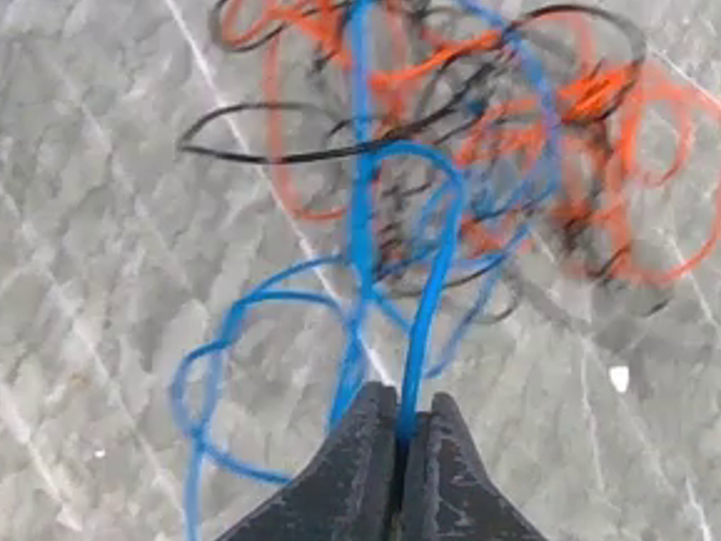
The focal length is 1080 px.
Is the point at (452, 41) less than 10in out from the lens? Yes or no?
no
How far does the point at (557, 270) sit from the point at (639, 507) in inches?
4in
What's the depth to the point at (93, 180) in inches?
14in
What distance is there between the point at (452, 41) and the point at (572, 282) in inches?
4in
The point at (130, 175) and the point at (432, 350): distance in inches?
5in
Let me know the depth of the point at (130, 175). Measure in inches.
14in
From this vantage point, how far off is the point at (432, 350) in inches?
15in
